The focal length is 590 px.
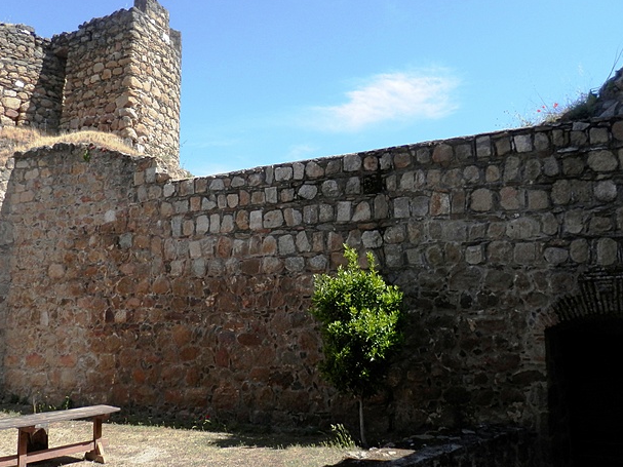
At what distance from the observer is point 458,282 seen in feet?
21.9

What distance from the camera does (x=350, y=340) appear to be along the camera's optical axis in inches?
243

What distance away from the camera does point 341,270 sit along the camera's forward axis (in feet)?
21.7

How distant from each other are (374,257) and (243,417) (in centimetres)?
264

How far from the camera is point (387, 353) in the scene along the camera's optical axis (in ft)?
20.5

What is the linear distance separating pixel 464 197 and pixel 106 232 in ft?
17.4

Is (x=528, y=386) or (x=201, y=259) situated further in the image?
(x=201, y=259)

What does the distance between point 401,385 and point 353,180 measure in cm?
248

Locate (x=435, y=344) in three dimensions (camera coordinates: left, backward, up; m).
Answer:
(-1.38, -6.67, -1.23)

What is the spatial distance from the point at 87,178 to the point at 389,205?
496cm

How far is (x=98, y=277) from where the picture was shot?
29.0 ft

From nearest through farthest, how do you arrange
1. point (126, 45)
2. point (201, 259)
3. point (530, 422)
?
point (530, 422) < point (201, 259) < point (126, 45)

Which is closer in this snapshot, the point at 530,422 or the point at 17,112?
the point at 530,422

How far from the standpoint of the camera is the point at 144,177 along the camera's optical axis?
8775 mm

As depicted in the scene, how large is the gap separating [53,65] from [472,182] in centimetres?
1001

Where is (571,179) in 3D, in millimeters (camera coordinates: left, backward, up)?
(-2710, -6271, 570)

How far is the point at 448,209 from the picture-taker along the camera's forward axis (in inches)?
267

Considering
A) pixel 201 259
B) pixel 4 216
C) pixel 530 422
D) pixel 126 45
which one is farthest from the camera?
pixel 126 45

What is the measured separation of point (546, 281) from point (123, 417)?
5.73 metres

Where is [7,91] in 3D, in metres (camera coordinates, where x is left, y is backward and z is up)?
(6.25, -11.95, 2.92)

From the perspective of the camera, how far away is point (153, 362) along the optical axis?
8232mm

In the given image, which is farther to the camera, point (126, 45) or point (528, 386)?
point (126, 45)

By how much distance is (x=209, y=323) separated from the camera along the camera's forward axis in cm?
793
